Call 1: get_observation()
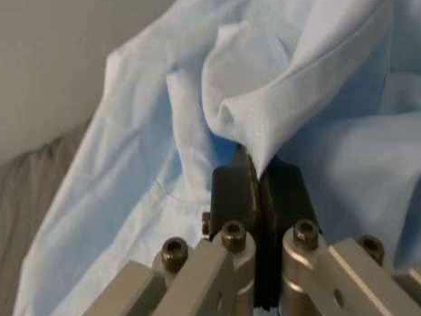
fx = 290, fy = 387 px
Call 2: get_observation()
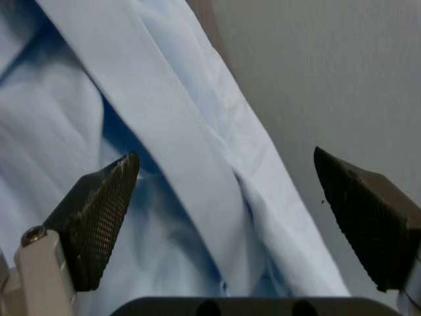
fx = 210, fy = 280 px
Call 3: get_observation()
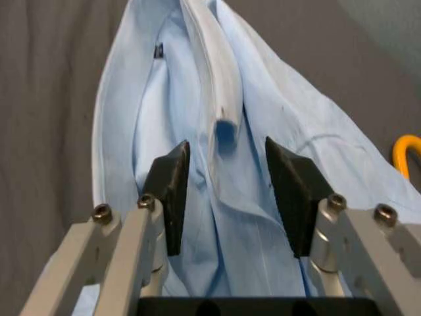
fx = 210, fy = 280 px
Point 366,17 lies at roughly 36.4 centimetres from the camera.
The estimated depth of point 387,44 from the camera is 35.9 centimetres.
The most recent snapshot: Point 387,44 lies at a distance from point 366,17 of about 5.0 centimetres.
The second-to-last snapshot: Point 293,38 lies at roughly 45.7 centimetres from the camera.
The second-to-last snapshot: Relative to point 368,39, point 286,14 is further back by 7.5 centimetres.
